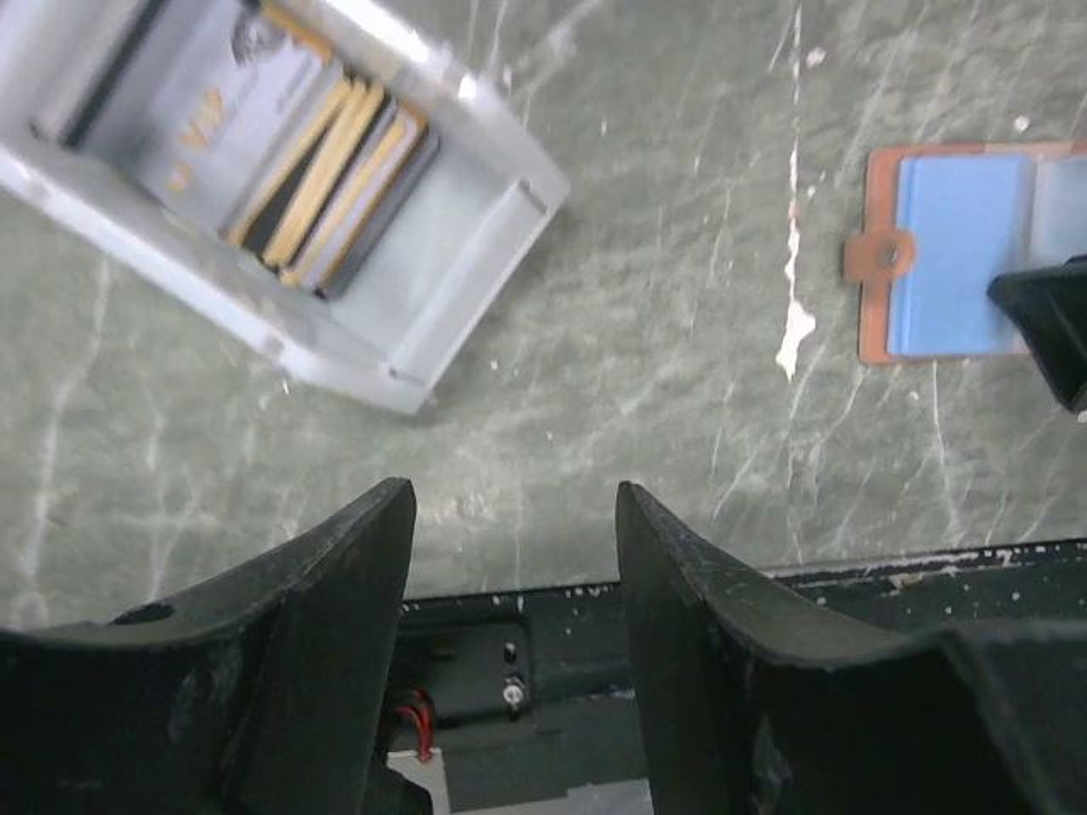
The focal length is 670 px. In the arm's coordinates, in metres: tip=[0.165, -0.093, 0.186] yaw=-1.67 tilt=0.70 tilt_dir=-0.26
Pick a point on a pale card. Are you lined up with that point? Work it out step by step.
Pale card: at (206, 124)
Spot straight below the gripper: (503, 384)
Offset right in the picture ≈ -0.122 m
Offset up in the picture ≈ 0.112 m
Picture right, in the arm's axes = (cos(yaw), sin(yaw)) = (cos(-1.67), sin(-1.67)) = (-0.099, -0.995)
Picture up, in the arm's axes = (-sin(yaw), cos(yaw)) = (0.995, -0.099)
Move = offset right × picture right + offset up × picture up = -0.122 × (-0.099, -0.995) + 0.112 × (0.995, -0.099) = (0.124, 0.110) m
Target = tip + move = (0.165, -0.093) + (0.124, 0.110) = (0.289, 0.017) m
Length of the move = √(0.124² + 0.110²) = 0.166 m
Lined up (within 0.02 m)? 0.166 ≥ 0.02, so no
